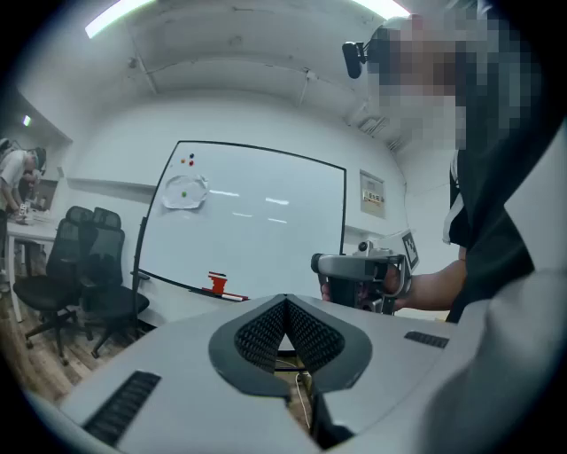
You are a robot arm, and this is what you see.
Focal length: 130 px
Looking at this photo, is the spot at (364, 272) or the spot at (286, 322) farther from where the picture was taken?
the spot at (364, 272)

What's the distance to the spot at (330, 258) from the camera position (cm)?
roughly 14.7cm

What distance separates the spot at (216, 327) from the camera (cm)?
roughly 5.9cm

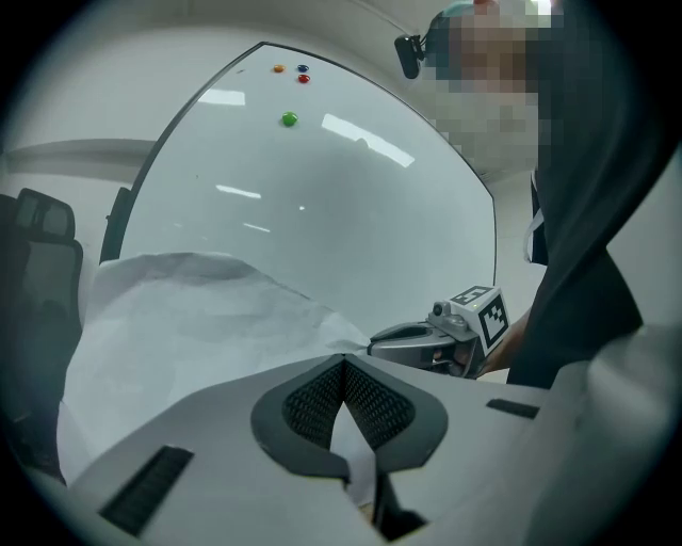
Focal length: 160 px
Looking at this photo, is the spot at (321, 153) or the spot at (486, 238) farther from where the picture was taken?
the spot at (486, 238)

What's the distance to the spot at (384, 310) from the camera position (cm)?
roughly 32.3cm

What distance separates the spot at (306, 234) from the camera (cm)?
roughly 25.8cm

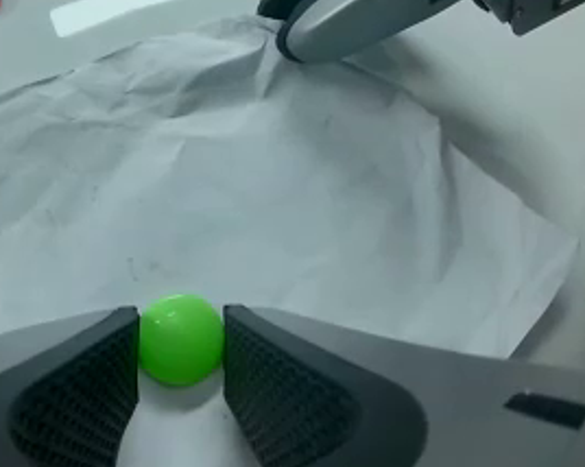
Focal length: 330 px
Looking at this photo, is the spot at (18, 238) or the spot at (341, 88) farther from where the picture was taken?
the spot at (341, 88)

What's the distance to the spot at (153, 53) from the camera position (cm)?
roughly 12.9cm

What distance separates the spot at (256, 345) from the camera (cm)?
roughly 10.3cm

